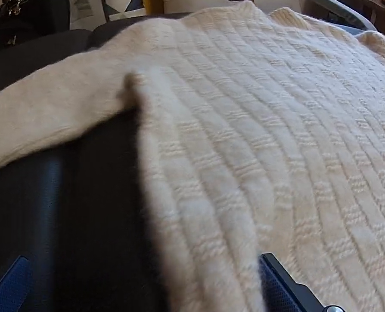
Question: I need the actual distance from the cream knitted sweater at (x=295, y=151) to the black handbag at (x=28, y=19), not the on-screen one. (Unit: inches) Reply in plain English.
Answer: The direct distance between the cream knitted sweater at (x=295, y=151) and the black handbag at (x=28, y=19) works out to 28.4 inches.

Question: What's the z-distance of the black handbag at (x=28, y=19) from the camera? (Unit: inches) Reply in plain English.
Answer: The z-distance from the camera to the black handbag at (x=28, y=19) is 21.3 inches.

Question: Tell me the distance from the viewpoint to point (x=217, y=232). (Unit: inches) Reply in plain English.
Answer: Point (x=217, y=232) lies at roughly 4.8 inches from the camera.

